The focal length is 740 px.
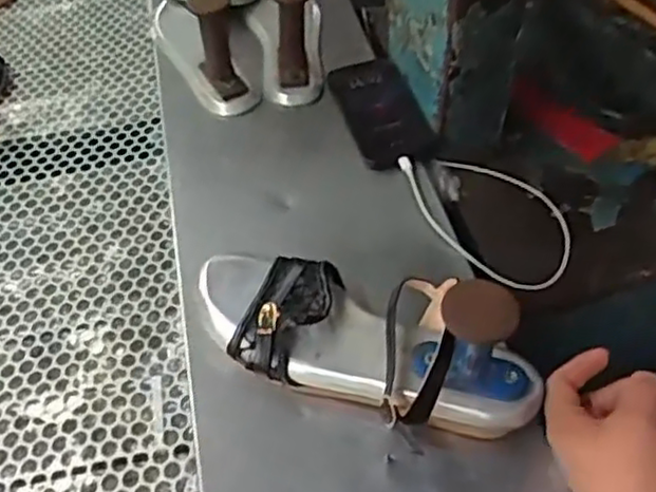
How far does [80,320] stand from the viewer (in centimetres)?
62.0

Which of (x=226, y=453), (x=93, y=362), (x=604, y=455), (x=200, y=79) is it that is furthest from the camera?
(x=200, y=79)

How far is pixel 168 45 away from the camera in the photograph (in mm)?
843

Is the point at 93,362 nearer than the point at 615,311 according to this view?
Yes

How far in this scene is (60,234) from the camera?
68.7 cm

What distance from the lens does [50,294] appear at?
2.100ft

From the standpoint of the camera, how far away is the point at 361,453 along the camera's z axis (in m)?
0.516

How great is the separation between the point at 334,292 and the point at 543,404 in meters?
0.165

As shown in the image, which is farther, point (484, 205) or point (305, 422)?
point (484, 205)

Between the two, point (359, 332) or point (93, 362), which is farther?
point (93, 362)

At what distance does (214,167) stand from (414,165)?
187 mm

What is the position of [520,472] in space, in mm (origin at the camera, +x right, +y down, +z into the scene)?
(126, 148, 489)

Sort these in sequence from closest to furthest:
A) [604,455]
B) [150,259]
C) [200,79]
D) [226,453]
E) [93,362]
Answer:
1. [604,455]
2. [226,453]
3. [93,362]
4. [150,259]
5. [200,79]

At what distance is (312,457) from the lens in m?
0.515

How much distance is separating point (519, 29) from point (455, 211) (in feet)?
0.552

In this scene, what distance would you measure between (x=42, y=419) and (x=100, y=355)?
0.067 metres

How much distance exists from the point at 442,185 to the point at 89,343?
344 mm

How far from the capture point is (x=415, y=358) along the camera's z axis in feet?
1.666

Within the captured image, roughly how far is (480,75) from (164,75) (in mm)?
354

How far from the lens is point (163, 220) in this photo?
2.235ft

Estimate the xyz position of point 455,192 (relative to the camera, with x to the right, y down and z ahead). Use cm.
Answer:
(11.8, -4.9, 69.1)

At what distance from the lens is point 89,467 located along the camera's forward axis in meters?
0.532

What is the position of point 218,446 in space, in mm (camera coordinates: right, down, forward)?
(-77, 139, 513)
